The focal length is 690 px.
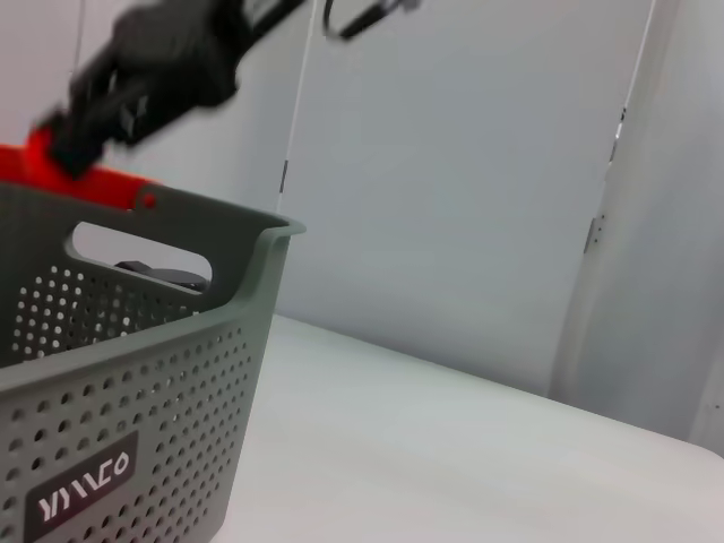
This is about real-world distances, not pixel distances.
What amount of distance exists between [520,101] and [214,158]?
0.361 meters

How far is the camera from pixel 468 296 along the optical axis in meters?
0.855

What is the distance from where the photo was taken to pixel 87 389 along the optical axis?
0.242 meters

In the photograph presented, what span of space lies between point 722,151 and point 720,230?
93 mm

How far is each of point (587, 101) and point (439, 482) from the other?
0.486 m

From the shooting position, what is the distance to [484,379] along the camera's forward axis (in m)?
0.824

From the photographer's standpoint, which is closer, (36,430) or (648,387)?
(36,430)

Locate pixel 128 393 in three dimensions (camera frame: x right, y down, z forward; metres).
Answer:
(-0.087, 0.045, 0.265)

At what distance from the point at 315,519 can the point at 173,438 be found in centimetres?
17.3

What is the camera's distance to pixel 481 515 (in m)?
0.503

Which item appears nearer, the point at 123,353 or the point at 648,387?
the point at 123,353

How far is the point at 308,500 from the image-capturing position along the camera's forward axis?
0.472 m

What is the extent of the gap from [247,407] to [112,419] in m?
0.134

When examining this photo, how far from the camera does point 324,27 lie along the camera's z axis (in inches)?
33.77

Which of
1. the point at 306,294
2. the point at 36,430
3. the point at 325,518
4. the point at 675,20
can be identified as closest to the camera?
the point at 36,430

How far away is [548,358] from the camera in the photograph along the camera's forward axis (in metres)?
0.844

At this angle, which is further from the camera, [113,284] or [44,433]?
[113,284]

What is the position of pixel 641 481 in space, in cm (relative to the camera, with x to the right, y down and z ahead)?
(25.8, 18.5, 62.5)

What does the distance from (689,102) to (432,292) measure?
1.200ft

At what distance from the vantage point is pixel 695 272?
0.833 m

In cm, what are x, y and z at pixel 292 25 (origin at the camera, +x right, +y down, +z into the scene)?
(-7.6, -30.3, 83.8)

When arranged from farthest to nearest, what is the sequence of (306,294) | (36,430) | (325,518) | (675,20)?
(306,294) → (675,20) → (325,518) → (36,430)

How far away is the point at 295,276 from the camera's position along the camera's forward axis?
0.907m
